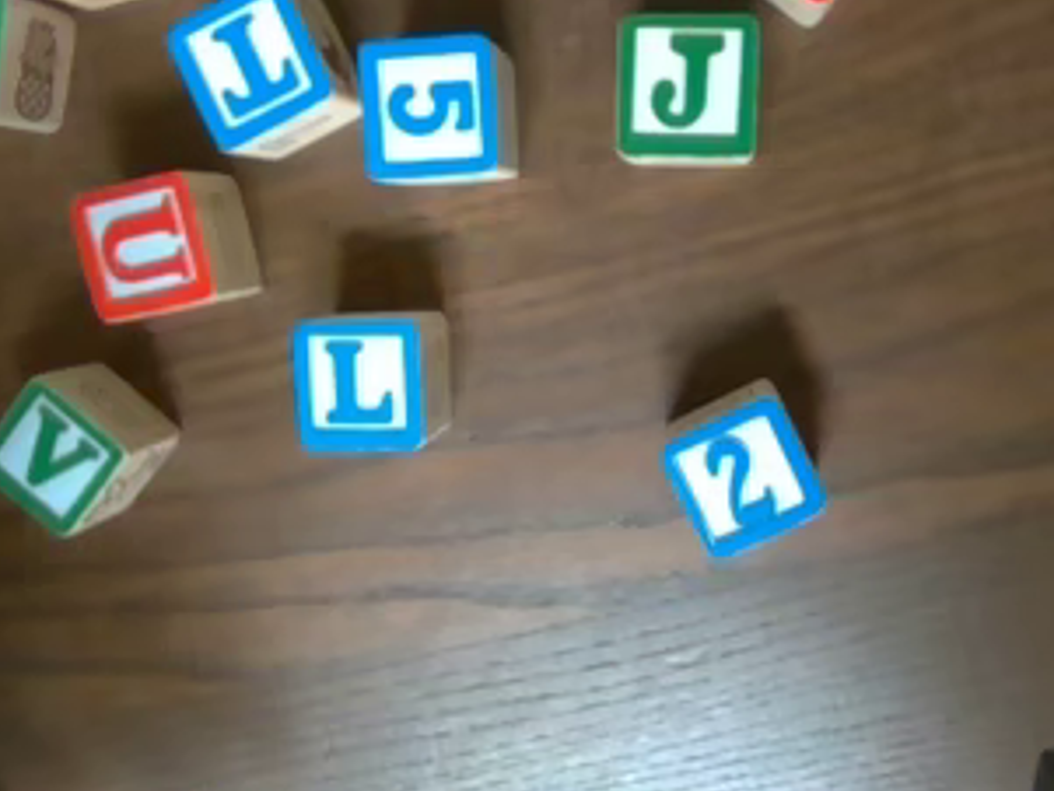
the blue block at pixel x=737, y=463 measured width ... 3.0 centimeters
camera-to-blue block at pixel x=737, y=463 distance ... 25.9 centimeters
